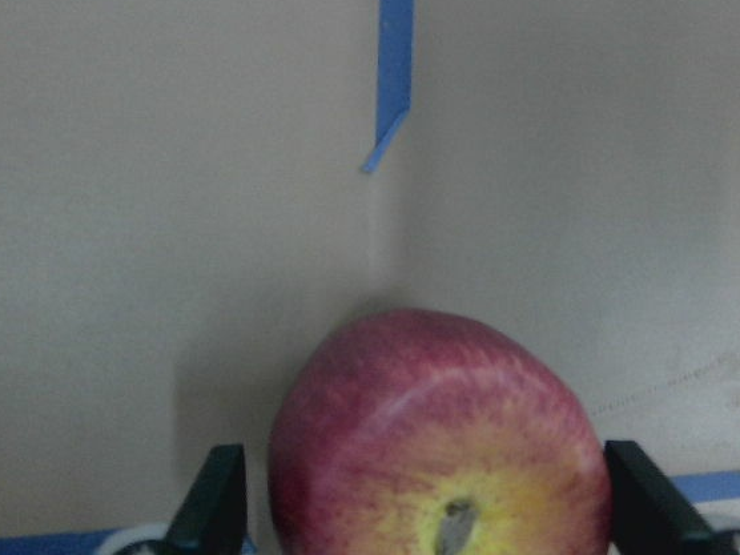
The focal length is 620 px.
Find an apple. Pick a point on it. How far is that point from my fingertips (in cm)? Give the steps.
Where the fingertips would meet: at (420, 459), depth ≈ 16.0 cm
Apple: at (426, 438), depth ≈ 12.1 cm
Ahead = object depth - fingertip depth = 12.1 - 16.0 = -3.9 cm
Right of the fingertips ≈ -0.2 cm
Down from the fingertips ≈ -1.8 cm
Total distance = √(ahead² + right² + down²) = √((-3.9)² + (-0.2)² + (-1.8)²) = 4.3 cm
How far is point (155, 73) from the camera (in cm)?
16.0
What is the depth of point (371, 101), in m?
0.173
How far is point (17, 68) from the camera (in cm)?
15.2
